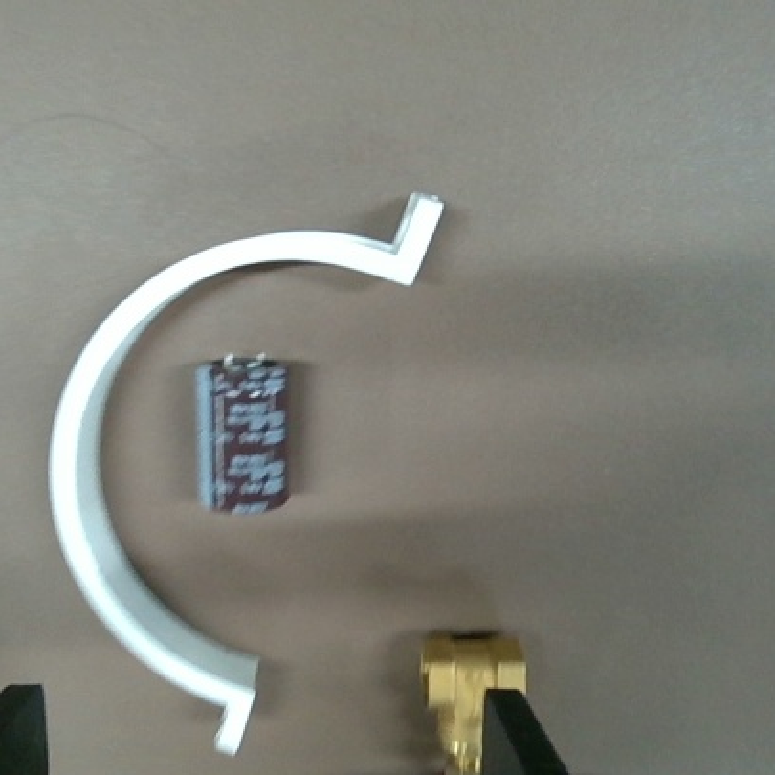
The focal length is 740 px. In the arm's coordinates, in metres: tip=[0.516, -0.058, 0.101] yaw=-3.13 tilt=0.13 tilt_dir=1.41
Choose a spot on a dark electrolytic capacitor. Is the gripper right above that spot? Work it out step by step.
Dark electrolytic capacitor: at (242, 391)
Going straight down, the gripper lands at: (287, 558)
Error right in the image ≈ -0.011 m
Error up in the image ≈ 0.064 m
Image right, in the arm's axes = (cos(yaw), sin(yaw)) = (cos(-3.13), sin(-3.13)) = (-1.000, -0.012)
Image up, in the arm's axes = (-sin(yaw), cos(yaw)) = (0.012, -1.000)
Move = error right × image right + error up × image up = -0.011 × (-1.000, -0.012) + 0.064 × (0.012, -1.000) = (0.012, -0.064) m
Goal = tip + move = (0.516, -0.058) + (0.012, -0.064) = (0.528, -0.122) m
Length of the move = √(0.012² + (-0.064)²) = 0.065 m
Lined up (within 0.02 m)? 0.065 ≥ 0.02, so no
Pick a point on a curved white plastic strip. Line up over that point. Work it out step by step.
Curved white plastic strip: at (213, 670)
Going straight down, the gripper lands at: (287, 558)
Error right in the image ≈ -0.026 m
Error up in the image ≈ -0.037 m
Image right, in the arm's axes = (cos(yaw), sin(yaw)) = (cos(-3.13), sin(-3.13)) = (-1.000, -0.012)
Image up, in the arm's axes = (-sin(yaw), cos(yaw)) = (0.012, -1.000)
Move = error right × image right + error up × image up = -0.026 × (-1.000, -0.012) + (-0.037) × (0.012, -1.000) = (0.026, 0.037) m
Goal = tip + move = (0.516, -0.058) + (0.026, 0.037) = (0.542, -0.021) m
Length of the move = √(0.026² + 0.037²) = 0.045 m
Lined up before the move (within 0.02 m)? 0.045 ≥ 0.02, so no
